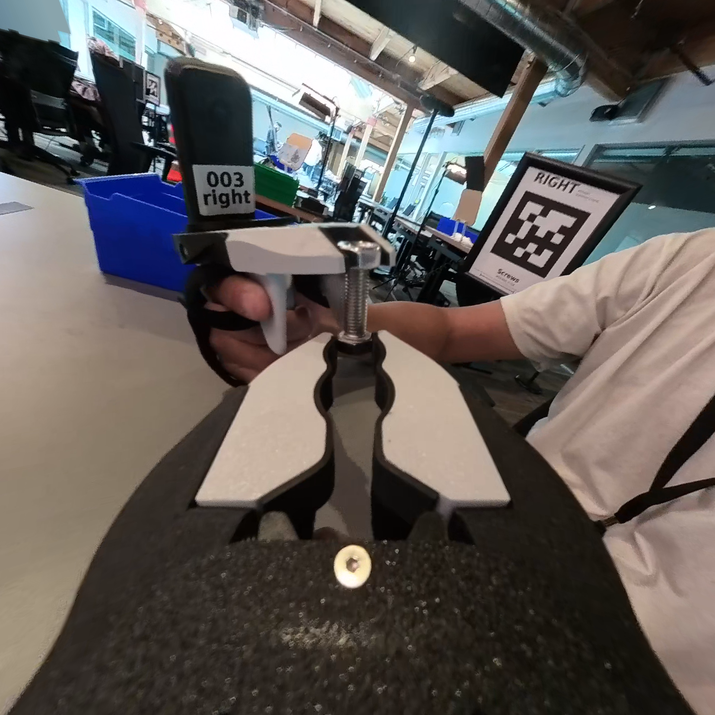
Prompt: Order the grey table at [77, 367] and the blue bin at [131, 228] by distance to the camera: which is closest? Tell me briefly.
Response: Going with the grey table.

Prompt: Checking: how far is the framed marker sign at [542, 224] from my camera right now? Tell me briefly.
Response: Approximately 69.9 centimetres.

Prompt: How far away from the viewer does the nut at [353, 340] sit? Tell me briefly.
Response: 12.8 centimetres from the camera.

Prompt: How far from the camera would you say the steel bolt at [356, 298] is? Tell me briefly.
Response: About 12.0 centimetres from the camera.

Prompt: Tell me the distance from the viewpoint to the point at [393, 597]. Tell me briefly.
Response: Roughly 4.6 centimetres from the viewpoint.

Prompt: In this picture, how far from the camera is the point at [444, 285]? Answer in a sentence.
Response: I'd estimate 470.2 centimetres.

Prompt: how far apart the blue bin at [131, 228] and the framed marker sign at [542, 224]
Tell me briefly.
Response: approx 79.3 centimetres

